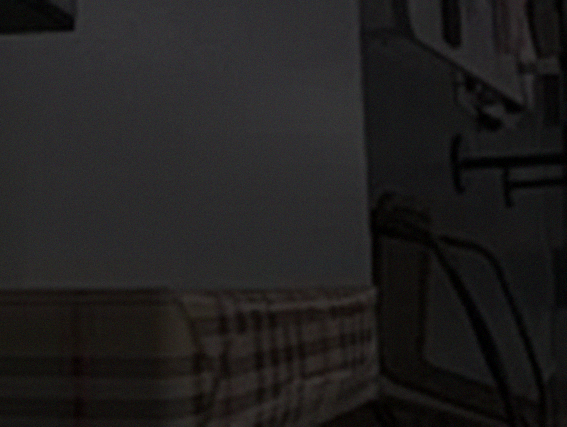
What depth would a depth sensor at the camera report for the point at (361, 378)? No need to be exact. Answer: 8 in
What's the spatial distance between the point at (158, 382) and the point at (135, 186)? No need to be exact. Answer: 8 in
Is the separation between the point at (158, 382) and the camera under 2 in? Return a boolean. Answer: false
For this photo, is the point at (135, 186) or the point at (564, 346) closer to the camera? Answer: the point at (135, 186)
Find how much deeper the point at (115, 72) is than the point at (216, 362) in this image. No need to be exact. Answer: 7 in
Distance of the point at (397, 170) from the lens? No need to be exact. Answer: 148 in
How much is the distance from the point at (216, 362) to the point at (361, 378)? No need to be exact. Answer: 3 in
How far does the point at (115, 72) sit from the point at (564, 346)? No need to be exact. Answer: 375 in
